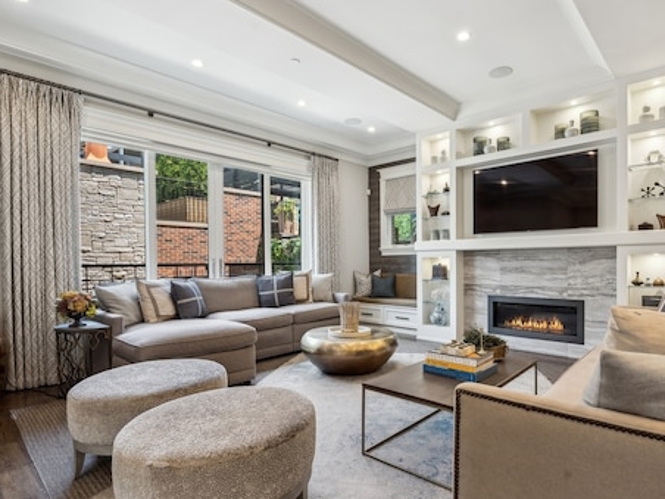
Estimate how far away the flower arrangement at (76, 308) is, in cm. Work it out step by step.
Edges: (56, 308), (97, 308)
Actual size ≈ 30.4 cm
Size in the image = 97 − 56 = 41 px
Focal length ≈ 390 px
Distance from the camera = focal length × actual size / size in the image = 390 × 30.4 / 41 = 289.2 cm
